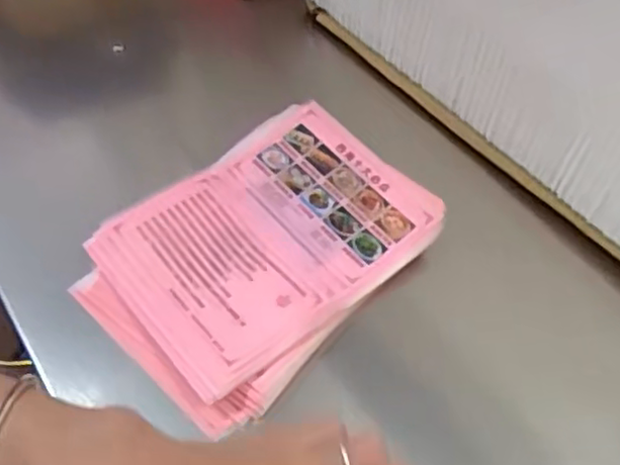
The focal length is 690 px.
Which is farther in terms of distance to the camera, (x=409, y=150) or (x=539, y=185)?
(x=409, y=150)

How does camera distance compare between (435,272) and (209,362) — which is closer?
(209,362)

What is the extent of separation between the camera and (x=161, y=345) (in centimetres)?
35.6

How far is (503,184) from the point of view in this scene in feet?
1.528

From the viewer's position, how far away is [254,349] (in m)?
0.350

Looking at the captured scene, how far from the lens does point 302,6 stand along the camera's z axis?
0.550m

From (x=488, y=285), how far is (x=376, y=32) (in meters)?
0.200

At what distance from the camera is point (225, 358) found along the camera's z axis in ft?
1.142

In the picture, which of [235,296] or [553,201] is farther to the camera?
[553,201]

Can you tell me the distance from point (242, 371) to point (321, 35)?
0.991ft

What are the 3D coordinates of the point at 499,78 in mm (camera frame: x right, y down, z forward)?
(118, -96, 432)

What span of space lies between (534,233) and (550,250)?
1.5 cm

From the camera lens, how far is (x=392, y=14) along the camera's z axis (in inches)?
18.42

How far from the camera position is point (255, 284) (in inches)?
14.92

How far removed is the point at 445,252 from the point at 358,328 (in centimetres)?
11.0

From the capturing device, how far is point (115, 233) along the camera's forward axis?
38.6 cm

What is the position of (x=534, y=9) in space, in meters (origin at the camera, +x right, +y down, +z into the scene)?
(0.130, -0.129, 0.400)

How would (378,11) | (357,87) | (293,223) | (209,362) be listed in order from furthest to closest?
(357,87) → (378,11) → (293,223) → (209,362)

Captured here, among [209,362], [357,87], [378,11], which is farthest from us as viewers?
[357,87]

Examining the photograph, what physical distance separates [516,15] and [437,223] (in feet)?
0.429

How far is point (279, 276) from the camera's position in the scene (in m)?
0.385

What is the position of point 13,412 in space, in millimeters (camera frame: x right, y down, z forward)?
(-132, 80, 301)

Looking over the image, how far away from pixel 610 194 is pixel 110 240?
0.946 feet
